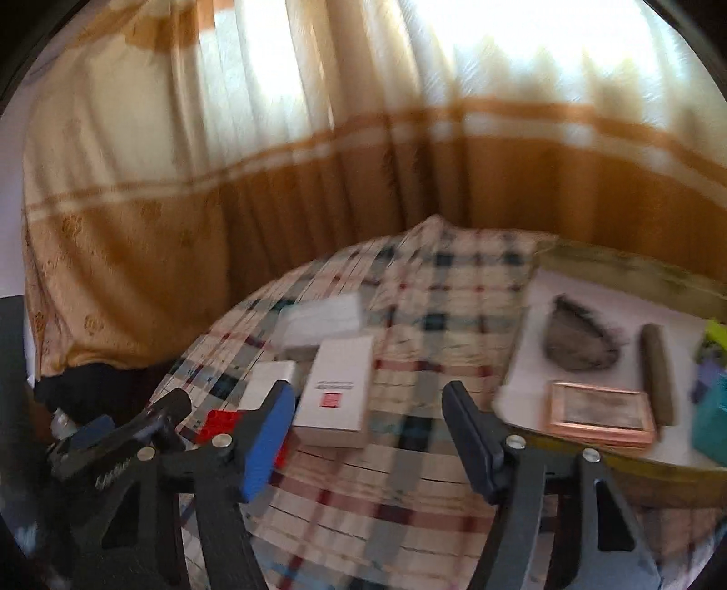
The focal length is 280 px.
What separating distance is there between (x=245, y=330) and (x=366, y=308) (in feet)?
0.408

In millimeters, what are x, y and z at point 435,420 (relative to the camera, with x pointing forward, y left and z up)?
(164, -43, -68)

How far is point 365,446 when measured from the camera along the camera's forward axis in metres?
0.159

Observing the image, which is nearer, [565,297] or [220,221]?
[565,297]

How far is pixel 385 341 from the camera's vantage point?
22.9 centimetres

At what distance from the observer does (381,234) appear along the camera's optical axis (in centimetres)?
58.9

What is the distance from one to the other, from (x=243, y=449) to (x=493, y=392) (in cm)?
15.7

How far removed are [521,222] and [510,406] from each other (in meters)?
0.389

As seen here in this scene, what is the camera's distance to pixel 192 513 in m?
0.122

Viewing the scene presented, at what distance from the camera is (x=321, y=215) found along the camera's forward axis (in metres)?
0.717

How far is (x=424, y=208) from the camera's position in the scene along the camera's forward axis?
20.94 inches

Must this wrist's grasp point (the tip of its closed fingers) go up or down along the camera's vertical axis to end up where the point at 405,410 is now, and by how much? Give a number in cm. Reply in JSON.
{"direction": "down", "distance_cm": 2.7}

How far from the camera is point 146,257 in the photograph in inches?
28.46

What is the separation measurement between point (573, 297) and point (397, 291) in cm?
17.2

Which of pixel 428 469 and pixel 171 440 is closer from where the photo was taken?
pixel 171 440

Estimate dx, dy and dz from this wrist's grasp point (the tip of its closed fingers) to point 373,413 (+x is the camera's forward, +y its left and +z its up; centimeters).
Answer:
(4.8, -0.4, -3.0)

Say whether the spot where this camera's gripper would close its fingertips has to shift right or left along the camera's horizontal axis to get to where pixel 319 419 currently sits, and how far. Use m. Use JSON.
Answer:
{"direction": "left", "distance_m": 0.028}

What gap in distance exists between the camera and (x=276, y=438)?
0.297ft

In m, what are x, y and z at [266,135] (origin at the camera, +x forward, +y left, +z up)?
(0.666, 0.294, 0.524)

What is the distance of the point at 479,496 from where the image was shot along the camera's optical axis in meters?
0.118

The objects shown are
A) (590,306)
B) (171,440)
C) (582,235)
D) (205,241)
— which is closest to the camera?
(171,440)

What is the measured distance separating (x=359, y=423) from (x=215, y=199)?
113.1cm

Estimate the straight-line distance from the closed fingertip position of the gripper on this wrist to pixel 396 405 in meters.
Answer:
0.059

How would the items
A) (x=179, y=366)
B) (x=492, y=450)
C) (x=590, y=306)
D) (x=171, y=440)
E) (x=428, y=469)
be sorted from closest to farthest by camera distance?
(x=492, y=450)
(x=171, y=440)
(x=428, y=469)
(x=590, y=306)
(x=179, y=366)

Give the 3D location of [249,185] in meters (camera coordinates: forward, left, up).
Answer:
(0.873, 0.423, 0.463)

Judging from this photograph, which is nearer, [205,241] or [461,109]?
[461,109]

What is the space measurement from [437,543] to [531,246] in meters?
0.320
